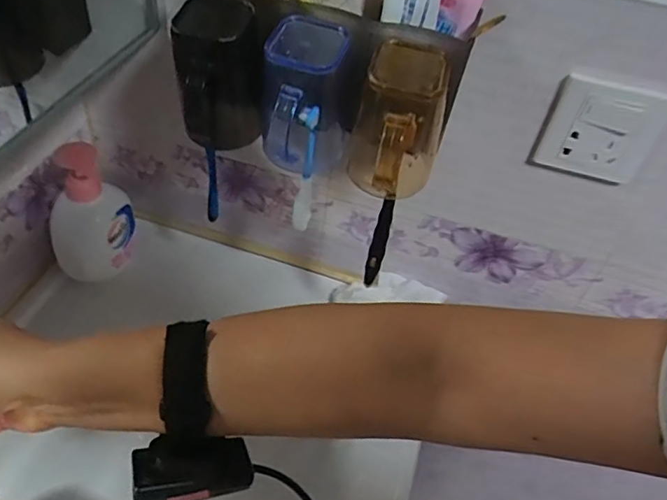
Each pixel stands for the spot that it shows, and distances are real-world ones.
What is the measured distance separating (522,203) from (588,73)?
145 millimetres

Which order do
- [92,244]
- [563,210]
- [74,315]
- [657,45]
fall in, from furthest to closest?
[74,315] > [92,244] > [563,210] > [657,45]

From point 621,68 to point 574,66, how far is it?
0.034m

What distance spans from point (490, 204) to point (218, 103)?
0.972ft

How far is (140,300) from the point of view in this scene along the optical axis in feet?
2.337

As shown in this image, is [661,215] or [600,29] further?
[661,215]

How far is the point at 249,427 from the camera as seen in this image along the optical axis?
0.314m

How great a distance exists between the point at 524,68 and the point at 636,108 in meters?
0.095

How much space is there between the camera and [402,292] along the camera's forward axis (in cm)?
68.6

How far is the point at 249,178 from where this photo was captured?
671mm

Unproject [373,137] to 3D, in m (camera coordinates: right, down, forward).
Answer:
(0.032, -0.090, 0.459)

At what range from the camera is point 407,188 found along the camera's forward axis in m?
0.461

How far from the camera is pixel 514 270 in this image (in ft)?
2.105

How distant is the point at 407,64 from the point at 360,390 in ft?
0.816

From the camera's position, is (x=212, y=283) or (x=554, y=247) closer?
(x=554, y=247)

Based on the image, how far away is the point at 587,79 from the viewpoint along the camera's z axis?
479 mm

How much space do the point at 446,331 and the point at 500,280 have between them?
385 mm

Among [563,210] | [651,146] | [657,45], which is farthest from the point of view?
[563,210]

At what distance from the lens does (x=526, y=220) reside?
596mm

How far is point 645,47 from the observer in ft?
1.489

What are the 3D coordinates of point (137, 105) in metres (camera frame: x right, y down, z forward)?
(-0.228, -0.167, 0.651)

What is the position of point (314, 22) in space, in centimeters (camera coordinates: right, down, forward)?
(-1.5, -17.2, 43.2)
